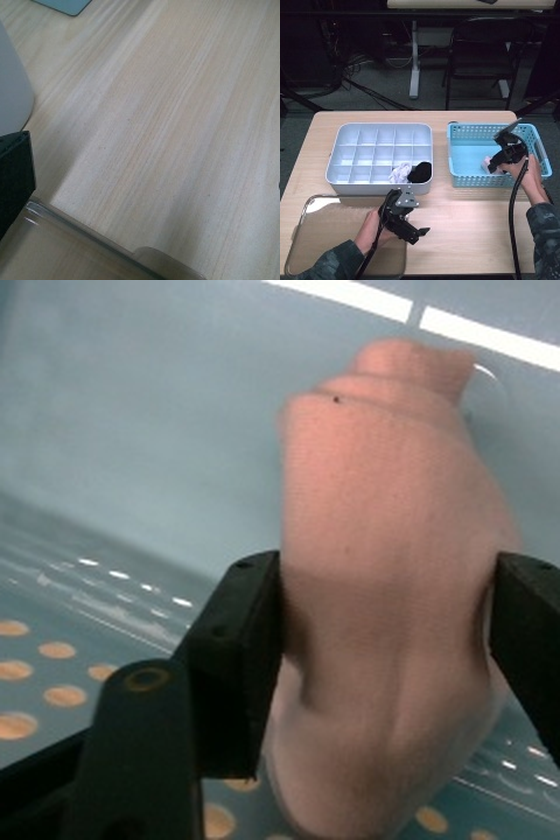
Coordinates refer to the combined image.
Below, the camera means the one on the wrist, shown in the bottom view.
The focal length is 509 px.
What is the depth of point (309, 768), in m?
0.08
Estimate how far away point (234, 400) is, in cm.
14.4
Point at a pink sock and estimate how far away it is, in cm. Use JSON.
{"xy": [381, 549], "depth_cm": 7.8}
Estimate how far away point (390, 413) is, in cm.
8.5
